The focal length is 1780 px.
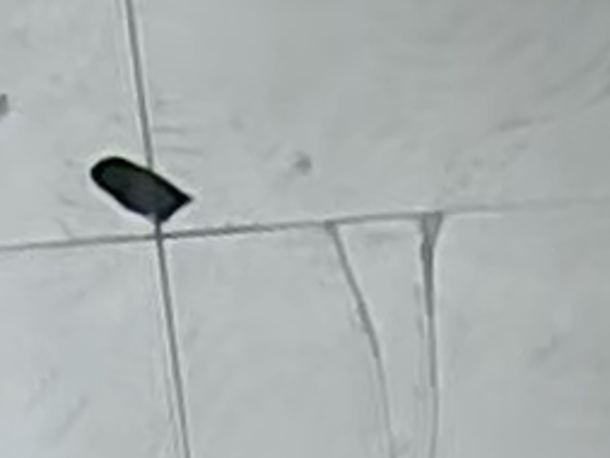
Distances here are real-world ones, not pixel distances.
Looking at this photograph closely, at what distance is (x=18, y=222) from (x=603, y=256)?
0.270m

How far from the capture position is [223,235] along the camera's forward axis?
0.829 metres

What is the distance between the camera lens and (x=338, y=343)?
78.9cm

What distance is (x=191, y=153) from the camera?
0.868 m

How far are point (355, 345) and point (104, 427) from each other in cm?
11.7

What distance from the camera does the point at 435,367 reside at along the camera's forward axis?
0.783 metres

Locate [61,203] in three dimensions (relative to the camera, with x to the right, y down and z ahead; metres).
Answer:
(-0.115, -0.012, 0.841)

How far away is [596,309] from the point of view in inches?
32.07

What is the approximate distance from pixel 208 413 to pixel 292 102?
19.4cm

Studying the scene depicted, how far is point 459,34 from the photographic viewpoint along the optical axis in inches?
35.84

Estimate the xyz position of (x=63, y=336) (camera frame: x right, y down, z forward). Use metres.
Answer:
(-0.108, 0.048, 0.791)

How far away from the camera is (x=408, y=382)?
0.778 m

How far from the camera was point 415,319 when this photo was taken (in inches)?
31.45

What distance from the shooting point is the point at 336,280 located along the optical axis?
809 mm

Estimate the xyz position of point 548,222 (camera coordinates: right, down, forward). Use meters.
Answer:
(0.110, -0.002, 0.835)
